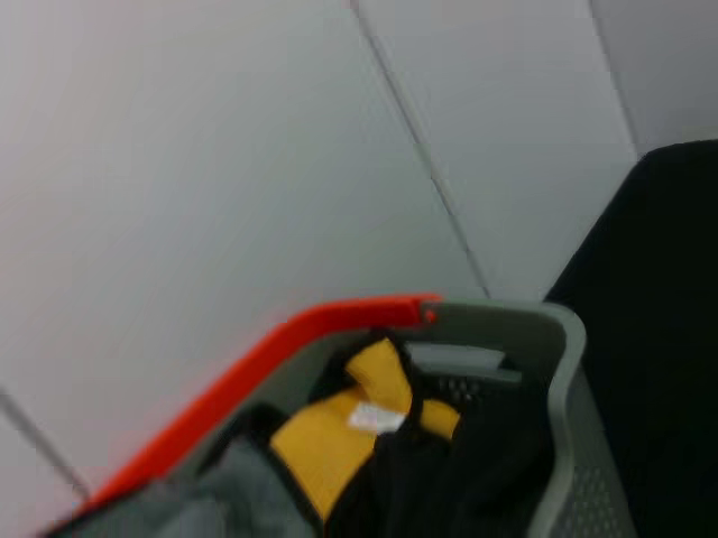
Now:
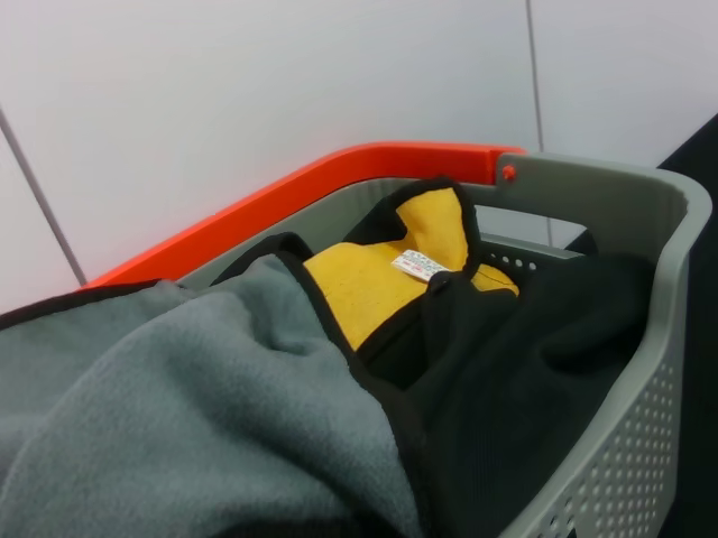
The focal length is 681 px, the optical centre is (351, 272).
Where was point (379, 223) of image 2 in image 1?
[335, 376]
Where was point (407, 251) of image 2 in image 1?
[360, 405]
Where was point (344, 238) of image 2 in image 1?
[309, 394]
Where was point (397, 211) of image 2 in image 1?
[345, 369]
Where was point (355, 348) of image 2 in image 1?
[324, 514]
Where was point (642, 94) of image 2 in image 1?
[553, 184]
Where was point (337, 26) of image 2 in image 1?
[265, 219]
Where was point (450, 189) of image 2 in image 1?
[385, 340]
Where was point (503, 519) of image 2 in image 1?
out of view
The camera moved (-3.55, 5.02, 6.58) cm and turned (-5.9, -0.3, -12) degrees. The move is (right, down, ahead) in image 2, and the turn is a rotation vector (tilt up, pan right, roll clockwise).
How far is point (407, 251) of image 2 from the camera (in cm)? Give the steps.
In image 1: (360, 405)
Lens distortion: small
With the camera's turn undone = (360, 405) rotated by (5.9, 0.3, 12) degrees = (343, 333)
Shift in y = 333 - 251 = 82 px
Pixels from centre = 333 - 272 = 61 px
Depth = (focal length * move down - pixels from centre * move ahead) / shift = (681 * 5.02 - 61 * 6.58) / 82 = (3418.62 - 401.38) / 82 = 3017.24 / 82 = 36.8 cm
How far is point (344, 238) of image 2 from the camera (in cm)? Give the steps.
In image 1: (309, 394)
Lens distortion: small
With the camera's turn undone = (309, 394) rotated by (5.9, 0.3, 12) degrees = (296, 312)
Shift in y = 312 - 238 = 74 px
Pixels from centre = 312 - 272 = 40 px
Depth = (focal length * move down - pixels from centre * move ahead) / shift = (681 * 5.02 - 40 * 6.58) / 74 = (3418.62 - 263.2) / 74 = 3155.42 / 74 = 42.6 cm
